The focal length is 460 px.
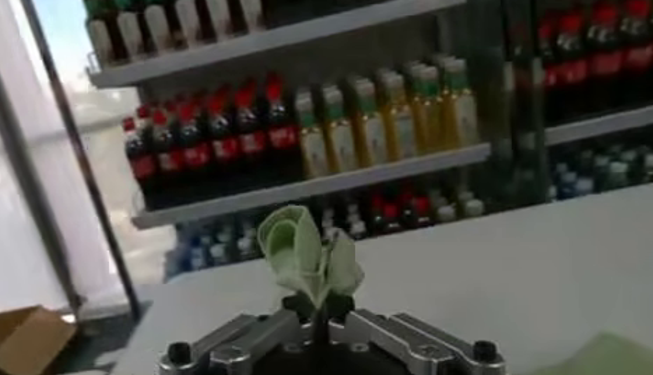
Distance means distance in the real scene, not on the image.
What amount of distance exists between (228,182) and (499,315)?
2.735ft

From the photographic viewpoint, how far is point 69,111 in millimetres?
968

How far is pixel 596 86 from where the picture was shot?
1.115 meters

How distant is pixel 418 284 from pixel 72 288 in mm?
1924

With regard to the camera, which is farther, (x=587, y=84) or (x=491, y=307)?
(x=587, y=84)

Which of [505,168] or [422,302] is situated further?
[505,168]

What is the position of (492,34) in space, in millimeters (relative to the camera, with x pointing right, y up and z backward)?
(344, 318, -991)

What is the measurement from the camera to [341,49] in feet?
4.482

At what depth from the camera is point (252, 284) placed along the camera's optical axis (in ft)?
1.798

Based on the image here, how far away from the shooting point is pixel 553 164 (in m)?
1.321

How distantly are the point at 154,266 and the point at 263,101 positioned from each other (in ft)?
3.325

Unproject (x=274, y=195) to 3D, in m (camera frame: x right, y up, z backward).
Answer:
(-0.128, -0.019, -1.120)

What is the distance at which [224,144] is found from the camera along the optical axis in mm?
1098

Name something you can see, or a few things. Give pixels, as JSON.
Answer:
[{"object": "shirt", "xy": [309, 255]}]

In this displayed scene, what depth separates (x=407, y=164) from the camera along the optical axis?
3.651 feet

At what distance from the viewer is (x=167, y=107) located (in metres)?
1.205

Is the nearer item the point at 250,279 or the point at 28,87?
the point at 250,279

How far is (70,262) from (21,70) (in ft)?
2.671
